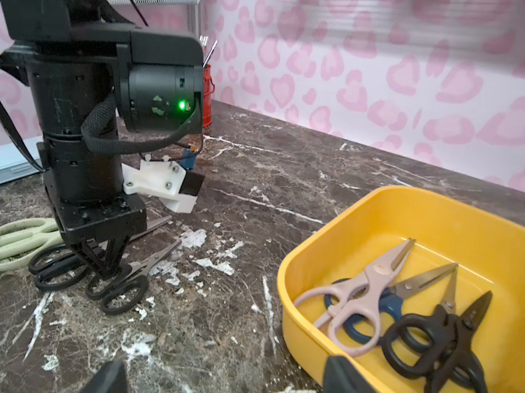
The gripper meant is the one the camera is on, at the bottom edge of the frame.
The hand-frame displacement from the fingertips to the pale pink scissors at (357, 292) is 0.129 m right, 0.112 m down and 0.162 m forward.
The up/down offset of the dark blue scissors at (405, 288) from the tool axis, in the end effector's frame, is 0.119 m down.
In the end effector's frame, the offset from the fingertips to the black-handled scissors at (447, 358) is 0.170 m right, 0.111 m down and 0.094 m forward.
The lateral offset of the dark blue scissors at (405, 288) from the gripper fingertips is 0.184 m right.
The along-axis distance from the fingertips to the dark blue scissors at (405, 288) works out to 0.175 m.
